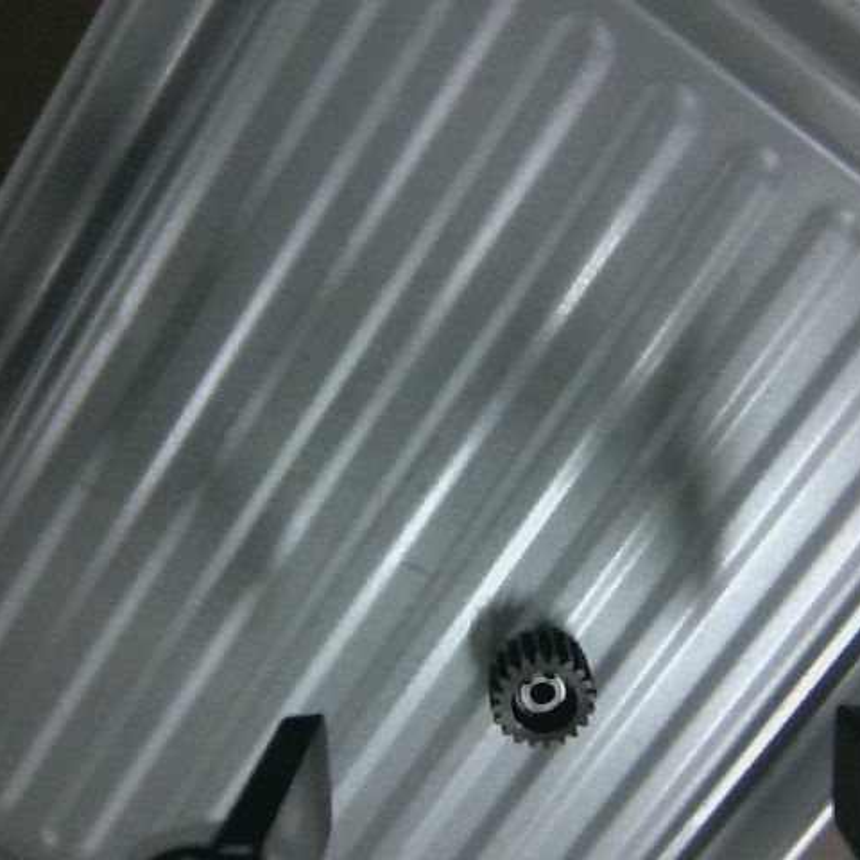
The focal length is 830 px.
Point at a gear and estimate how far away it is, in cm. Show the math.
Position in the image: (543, 690)
Opposite edges: (530, 631), (552, 740)
Apparent size = √((552 - 530)² + (740 - 631)²) = 111 px
Real size ≈ 2.2 cm
Distance from the camera = focal length · real size / apparent size = 830 · 2.2 / 111 = 16.5 cm
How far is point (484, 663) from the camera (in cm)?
17.7
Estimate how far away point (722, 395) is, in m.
0.168
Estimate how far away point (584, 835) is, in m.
0.186
